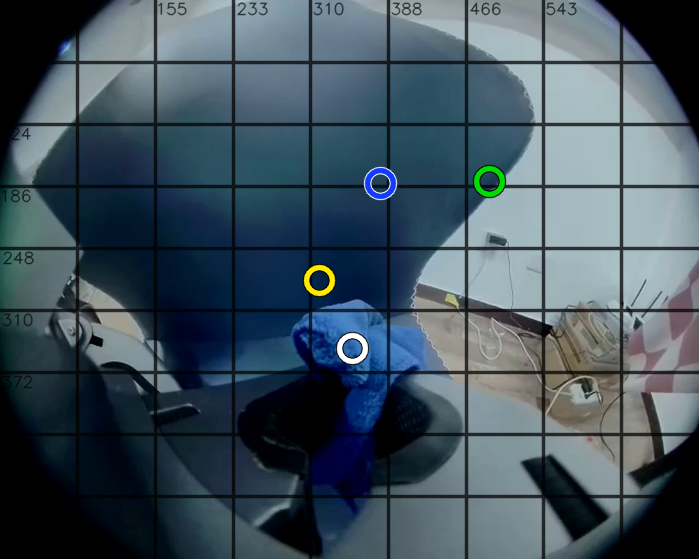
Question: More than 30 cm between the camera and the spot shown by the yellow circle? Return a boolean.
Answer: False

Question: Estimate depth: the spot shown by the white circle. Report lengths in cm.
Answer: ~7.8 cm.

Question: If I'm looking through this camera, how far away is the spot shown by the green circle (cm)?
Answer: ~9.5 cm.

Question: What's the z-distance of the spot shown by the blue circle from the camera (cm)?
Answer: ~9.0 cm.

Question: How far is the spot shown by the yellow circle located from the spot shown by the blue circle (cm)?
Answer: ~8.4 cm.

